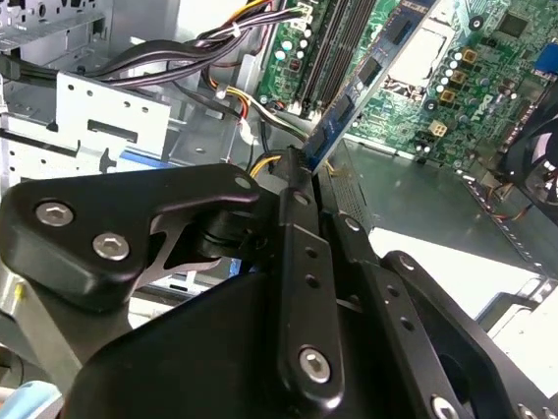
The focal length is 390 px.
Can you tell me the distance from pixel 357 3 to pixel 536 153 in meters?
0.186

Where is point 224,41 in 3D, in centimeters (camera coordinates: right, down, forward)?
(-3.9, -12.1, 27.7)

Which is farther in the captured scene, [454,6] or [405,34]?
[454,6]

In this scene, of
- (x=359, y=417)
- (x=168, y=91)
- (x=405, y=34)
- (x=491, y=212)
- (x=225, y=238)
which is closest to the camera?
(x=359, y=417)

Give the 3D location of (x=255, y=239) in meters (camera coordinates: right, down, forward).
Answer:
(-0.007, 0.009, 0.114)

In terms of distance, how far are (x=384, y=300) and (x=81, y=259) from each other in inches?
2.45

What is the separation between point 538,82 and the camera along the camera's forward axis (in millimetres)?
344

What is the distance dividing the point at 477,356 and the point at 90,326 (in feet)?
0.269

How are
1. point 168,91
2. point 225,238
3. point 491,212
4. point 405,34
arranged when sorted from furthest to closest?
1. point 491,212
2. point 168,91
3. point 405,34
4. point 225,238

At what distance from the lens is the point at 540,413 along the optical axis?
3.11 inches

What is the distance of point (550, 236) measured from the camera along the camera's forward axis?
0.301 meters

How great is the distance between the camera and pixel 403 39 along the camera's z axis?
13.3cm

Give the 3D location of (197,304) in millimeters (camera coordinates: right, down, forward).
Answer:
(-16, 18, 76)

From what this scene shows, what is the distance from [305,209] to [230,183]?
0.077 ft

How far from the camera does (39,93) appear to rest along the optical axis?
0.230 m

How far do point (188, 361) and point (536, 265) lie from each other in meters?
0.310

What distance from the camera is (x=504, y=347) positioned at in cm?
30.6

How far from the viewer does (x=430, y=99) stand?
0.355 metres

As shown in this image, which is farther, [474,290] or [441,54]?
[441,54]

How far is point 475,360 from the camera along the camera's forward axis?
8.9 cm

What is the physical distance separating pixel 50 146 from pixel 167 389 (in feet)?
0.690

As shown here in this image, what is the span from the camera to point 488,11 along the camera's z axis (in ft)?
1.031

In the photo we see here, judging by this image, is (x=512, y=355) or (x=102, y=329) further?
(x=512, y=355)
